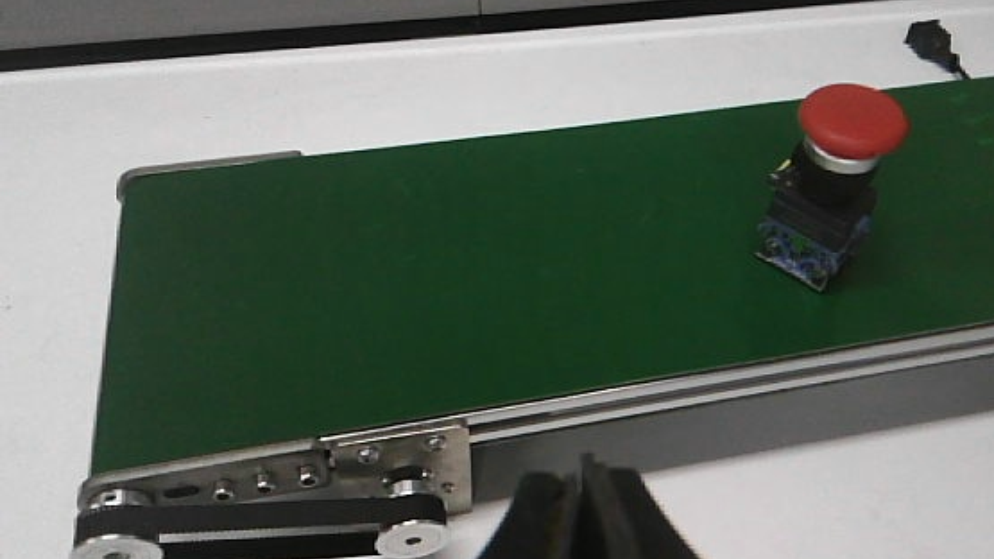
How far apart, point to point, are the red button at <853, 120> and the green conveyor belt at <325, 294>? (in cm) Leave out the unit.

21

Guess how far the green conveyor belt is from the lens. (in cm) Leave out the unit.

35

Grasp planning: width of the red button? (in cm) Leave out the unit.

4

